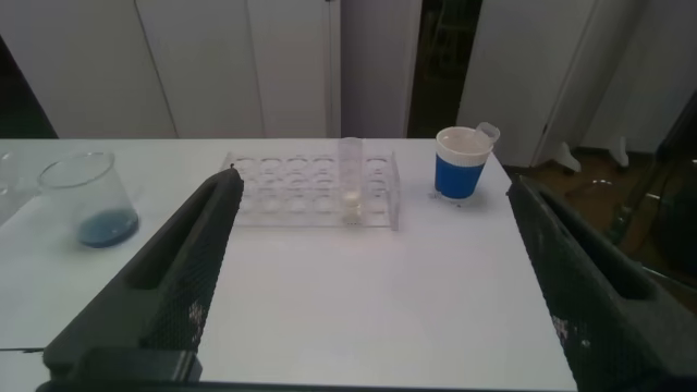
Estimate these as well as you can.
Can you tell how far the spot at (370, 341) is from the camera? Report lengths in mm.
359
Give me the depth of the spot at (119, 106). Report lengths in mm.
1374
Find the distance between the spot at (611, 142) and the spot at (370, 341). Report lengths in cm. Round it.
211
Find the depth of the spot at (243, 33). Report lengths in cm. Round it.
126
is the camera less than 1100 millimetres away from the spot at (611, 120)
No
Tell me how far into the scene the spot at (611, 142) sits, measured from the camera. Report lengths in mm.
1871
